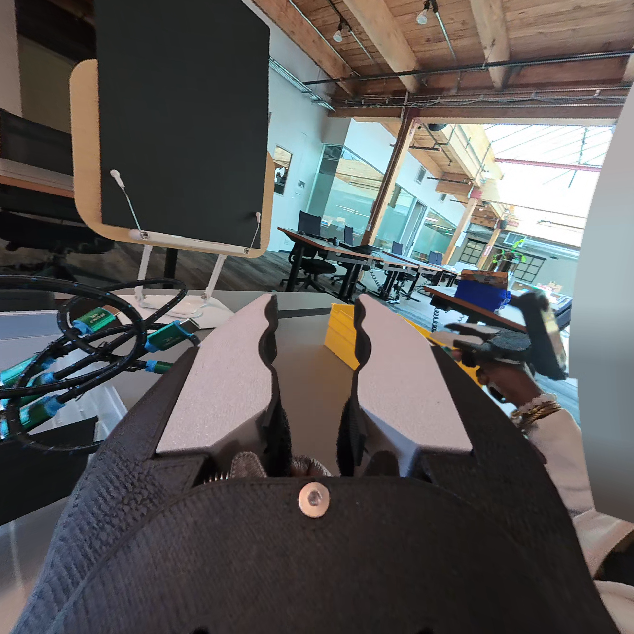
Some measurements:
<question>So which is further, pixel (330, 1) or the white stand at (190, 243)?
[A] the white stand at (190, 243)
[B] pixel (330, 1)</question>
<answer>B</answer>
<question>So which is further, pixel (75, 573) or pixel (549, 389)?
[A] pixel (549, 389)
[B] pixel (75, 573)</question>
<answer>A</answer>
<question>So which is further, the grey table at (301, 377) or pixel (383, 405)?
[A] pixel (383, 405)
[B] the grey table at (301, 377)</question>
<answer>B</answer>
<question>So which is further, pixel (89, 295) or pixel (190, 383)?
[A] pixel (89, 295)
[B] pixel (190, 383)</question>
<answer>A</answer>
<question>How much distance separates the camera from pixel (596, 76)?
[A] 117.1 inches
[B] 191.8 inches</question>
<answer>A</answer>
